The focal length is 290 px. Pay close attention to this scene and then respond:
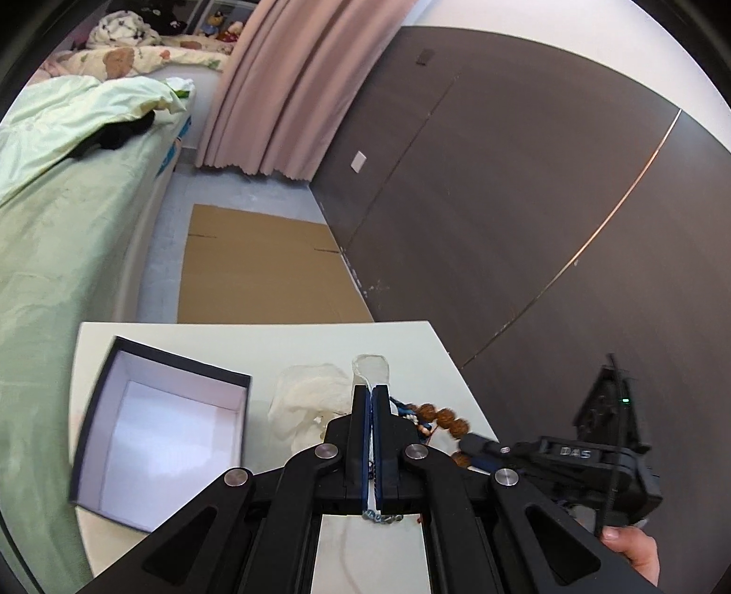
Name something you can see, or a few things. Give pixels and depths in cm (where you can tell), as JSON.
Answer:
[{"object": "worktop", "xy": [282, 345], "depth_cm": 27.7}, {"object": "clear plastic bag", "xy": [371, 368]}, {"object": "open box", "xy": [112, 368]}]

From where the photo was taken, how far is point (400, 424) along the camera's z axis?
0.093 metres

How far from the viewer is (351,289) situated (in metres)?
1.157

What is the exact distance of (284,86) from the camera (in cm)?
107.9

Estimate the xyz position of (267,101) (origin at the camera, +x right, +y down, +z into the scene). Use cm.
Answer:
(-47.3, -95.6, 111.4)

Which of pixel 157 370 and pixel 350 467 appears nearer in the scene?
pixel 350 467

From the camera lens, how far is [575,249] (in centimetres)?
52.5

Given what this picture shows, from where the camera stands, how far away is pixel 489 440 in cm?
18.9

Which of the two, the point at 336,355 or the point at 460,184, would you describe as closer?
the point at 336,355

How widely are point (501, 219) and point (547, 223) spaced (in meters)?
0.135

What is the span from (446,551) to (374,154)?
132.3cm

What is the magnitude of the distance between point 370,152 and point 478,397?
1.078 m

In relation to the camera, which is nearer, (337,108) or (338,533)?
(338,533)

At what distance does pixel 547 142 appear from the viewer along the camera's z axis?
56.9 cm

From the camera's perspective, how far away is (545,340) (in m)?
0.573

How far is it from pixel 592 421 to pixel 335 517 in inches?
9.11

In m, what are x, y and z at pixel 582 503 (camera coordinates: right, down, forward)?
(0.165, 0.152, 0.128)

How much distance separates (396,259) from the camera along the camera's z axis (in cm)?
101.7
